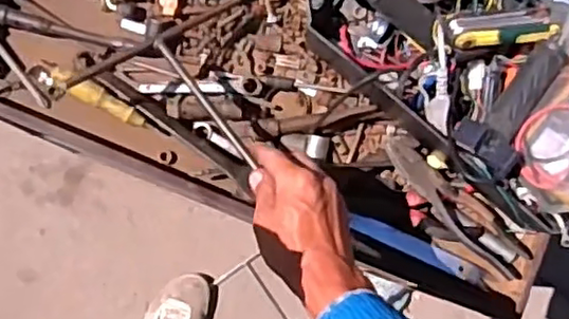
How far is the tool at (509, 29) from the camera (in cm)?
68.8
